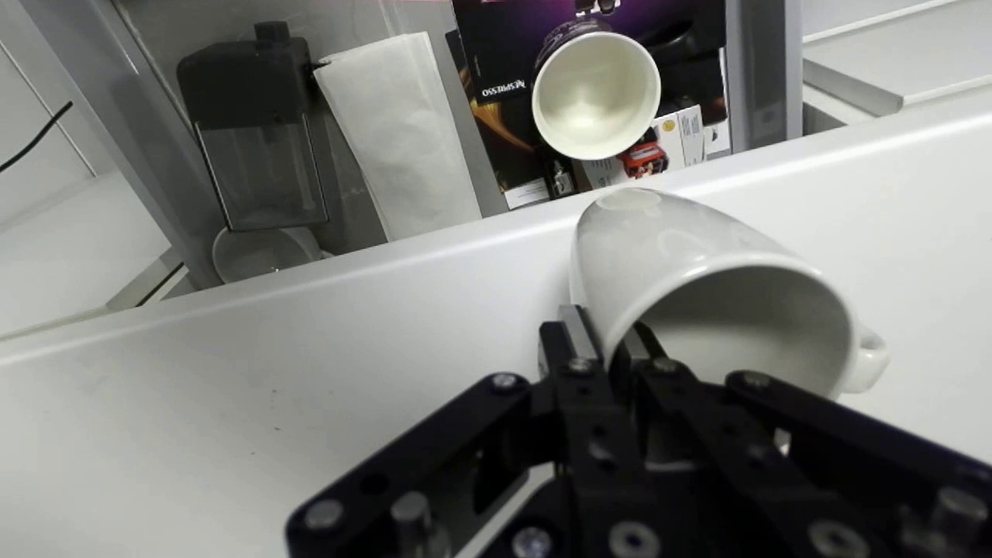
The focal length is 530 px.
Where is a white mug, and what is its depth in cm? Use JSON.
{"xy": [597, 82], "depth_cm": 44.8}
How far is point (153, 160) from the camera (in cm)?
46.8
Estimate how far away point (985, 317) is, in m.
0.336
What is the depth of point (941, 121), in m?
0.283
